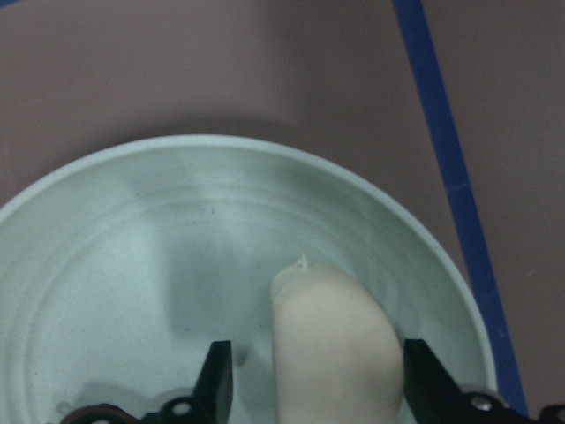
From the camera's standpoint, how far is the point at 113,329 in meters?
0.159

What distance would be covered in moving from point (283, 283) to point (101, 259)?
0.227 ft

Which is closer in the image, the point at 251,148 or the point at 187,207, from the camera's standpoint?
the point at 251,148

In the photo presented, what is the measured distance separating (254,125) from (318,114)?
0.024 metres

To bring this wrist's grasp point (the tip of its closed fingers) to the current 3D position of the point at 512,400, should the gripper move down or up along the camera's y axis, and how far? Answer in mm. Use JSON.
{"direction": "down", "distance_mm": 22}

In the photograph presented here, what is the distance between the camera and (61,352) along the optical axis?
15.9 centimetres

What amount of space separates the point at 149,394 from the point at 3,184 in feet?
0.324

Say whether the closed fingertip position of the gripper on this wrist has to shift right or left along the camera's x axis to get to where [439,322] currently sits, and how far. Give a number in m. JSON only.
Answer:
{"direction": "right", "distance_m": 0.044}

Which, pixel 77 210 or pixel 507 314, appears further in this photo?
pixel 507 314

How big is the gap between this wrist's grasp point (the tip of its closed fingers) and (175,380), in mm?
57

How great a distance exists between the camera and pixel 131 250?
0.506 feet

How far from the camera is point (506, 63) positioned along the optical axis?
151mm

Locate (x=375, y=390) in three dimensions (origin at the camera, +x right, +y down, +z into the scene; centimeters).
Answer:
(2.8, 5.5, 12.6)

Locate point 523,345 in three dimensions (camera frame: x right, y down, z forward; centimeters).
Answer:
(9.8, 5.6, 16.8)

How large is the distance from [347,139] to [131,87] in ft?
0.269

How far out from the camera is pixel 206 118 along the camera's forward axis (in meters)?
0.152

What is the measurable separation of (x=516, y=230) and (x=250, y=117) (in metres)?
0.113

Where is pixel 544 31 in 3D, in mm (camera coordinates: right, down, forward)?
(95, -67, 150)

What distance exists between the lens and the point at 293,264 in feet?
0.514

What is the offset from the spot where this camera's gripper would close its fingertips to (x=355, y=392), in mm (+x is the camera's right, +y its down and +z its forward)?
(9, -3, -35)

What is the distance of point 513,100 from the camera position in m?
0.153

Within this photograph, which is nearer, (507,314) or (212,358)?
(212,358)

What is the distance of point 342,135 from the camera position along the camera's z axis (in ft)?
0.504

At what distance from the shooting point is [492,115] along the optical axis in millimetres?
154

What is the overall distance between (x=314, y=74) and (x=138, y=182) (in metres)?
0.074
